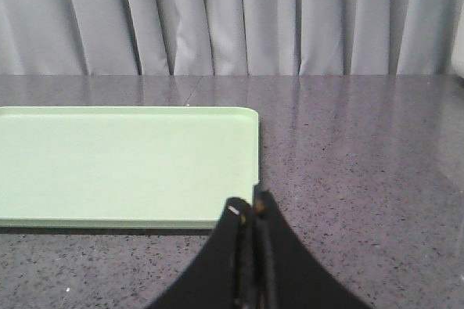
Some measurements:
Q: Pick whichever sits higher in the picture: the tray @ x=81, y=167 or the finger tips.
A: the tray @ x=81, y=167
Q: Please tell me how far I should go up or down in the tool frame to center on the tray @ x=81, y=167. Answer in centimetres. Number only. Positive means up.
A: -10.6
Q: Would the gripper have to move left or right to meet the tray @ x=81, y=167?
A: left
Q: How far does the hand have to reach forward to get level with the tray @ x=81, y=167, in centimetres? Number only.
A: 24.0
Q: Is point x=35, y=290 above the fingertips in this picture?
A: no
